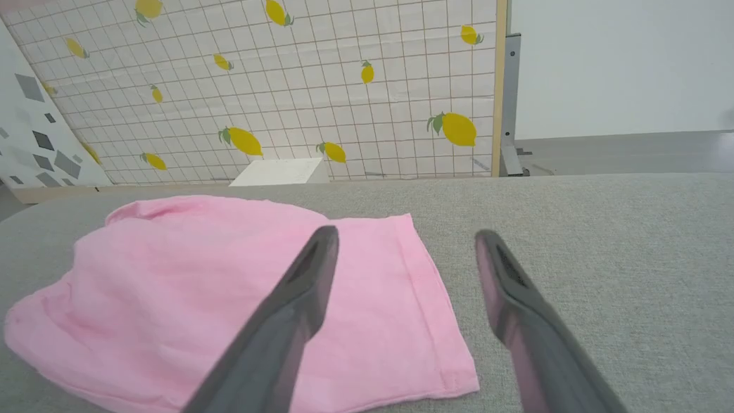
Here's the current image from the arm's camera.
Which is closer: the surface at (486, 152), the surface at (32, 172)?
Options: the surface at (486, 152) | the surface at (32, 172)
the surface at (486, 152)

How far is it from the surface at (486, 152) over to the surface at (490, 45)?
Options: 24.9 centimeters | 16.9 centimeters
24.9 centimeters

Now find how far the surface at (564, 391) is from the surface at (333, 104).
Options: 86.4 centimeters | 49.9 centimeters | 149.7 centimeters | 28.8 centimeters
86.4 centimeters

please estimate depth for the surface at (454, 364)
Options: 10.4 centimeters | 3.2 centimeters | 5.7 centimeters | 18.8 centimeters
18.8 centimeters

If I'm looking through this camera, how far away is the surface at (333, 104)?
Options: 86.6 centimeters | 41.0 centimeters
86.6 centimeters

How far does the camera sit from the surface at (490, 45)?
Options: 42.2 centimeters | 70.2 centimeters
70.2 centimeters

